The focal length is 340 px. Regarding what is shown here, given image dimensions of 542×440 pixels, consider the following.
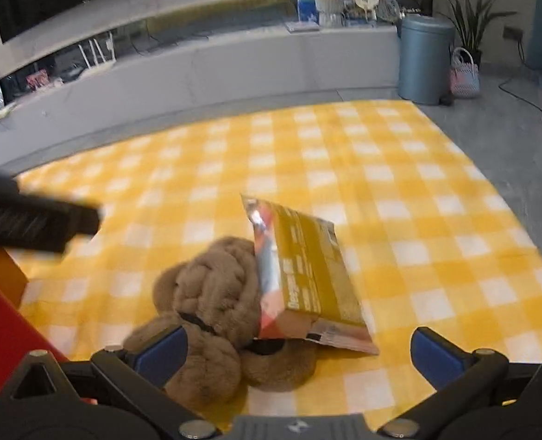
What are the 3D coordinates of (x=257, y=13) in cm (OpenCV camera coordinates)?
(-9.2, -107.9, 157.9)

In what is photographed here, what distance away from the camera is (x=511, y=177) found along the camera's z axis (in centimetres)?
99.7

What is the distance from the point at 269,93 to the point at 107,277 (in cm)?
148.4

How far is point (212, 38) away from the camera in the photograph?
154.3 centimetres

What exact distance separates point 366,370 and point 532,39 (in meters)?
2.52

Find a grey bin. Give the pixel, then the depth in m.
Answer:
(425, 58), 1.306 m

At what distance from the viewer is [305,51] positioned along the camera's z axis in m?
1.49

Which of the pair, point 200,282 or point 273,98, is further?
point 273,98

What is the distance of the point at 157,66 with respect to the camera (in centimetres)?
147.9

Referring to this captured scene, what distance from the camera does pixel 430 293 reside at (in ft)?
0.80

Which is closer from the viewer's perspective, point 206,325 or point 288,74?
point 206,325

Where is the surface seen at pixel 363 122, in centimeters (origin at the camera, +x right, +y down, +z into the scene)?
(12.5, -13.6, 45.5)

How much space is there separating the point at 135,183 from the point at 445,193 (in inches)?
14.08

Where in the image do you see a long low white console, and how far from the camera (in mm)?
(222, 68), 1523 mm

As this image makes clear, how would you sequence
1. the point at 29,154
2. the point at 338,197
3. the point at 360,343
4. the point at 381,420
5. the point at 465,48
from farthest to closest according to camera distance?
1. the point at 29,154
2. the point at 465,48
3. the point at 338,197
4. the point at 360,343
5. the point at 381,420

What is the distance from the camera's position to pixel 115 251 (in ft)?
1.04

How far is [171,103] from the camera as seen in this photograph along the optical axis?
1.61 metres

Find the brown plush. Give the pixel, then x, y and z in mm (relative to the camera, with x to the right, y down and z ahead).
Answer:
(213,300), at (-36, 49, 209)

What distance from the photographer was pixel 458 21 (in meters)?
1.43

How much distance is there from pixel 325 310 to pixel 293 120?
1.114 feet
